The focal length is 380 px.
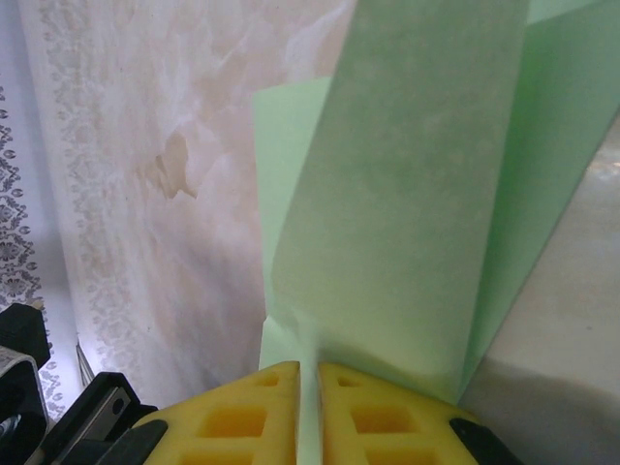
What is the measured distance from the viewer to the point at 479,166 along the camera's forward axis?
0.06 m

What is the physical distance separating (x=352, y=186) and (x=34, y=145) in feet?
2.24

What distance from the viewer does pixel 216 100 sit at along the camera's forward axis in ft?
0.41

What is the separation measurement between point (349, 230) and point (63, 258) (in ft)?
2.28

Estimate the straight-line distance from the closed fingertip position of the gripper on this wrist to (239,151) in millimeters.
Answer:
69

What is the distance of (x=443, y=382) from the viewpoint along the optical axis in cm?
7.1

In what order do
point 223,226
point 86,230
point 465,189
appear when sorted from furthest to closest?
point 86,230 > point 223,226 > point 465,189

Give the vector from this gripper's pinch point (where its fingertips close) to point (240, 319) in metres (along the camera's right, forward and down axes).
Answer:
(-0.025, 0.043, -0.006)

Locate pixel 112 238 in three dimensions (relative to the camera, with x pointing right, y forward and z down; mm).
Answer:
(-149, 286, 2)

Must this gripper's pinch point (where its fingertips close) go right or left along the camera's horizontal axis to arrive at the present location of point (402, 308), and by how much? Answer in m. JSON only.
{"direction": "right", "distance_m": 0.017}

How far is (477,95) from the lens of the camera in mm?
57

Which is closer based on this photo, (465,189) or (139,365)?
(465,189)

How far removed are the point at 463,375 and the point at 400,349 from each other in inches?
0.48

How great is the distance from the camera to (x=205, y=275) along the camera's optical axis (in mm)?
155

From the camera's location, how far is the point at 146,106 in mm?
178

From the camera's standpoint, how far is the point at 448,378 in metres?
0.07

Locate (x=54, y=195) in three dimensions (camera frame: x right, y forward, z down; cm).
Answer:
(-37.1, 54.7, -6.0)

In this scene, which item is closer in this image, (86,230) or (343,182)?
(343,182)

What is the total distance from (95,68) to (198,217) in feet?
0.55

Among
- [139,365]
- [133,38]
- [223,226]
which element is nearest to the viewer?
[223,226]

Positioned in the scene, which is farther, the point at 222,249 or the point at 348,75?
the point at 222,249

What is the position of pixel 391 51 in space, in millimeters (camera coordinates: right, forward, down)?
(14, 65, -32)

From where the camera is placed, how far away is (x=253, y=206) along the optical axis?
11.6 centimetres

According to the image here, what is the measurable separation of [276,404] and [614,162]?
6.3 cm

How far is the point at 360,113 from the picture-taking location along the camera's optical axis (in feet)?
0.23

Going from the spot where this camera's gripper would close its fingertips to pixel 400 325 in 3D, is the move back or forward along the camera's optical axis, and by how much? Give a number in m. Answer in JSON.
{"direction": "back", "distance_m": 0.020}

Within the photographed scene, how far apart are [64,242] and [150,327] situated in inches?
15.82
